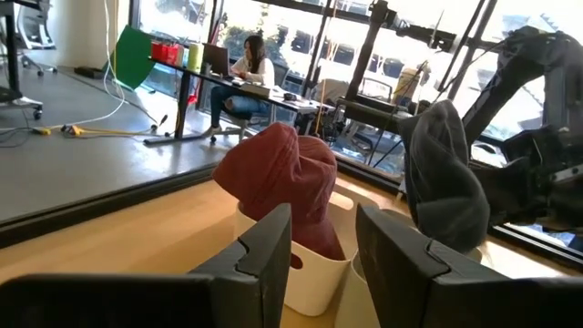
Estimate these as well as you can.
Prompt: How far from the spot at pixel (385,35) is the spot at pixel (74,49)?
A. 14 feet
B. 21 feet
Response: A

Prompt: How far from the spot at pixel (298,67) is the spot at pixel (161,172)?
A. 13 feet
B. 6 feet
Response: B

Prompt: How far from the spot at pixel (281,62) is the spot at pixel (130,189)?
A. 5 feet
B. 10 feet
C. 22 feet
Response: B

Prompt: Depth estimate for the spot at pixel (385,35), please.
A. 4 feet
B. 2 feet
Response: A

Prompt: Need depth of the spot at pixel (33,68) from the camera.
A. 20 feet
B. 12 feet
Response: B

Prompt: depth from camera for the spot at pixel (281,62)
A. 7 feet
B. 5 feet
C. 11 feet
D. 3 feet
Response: C

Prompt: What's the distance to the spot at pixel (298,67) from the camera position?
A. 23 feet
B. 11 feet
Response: B

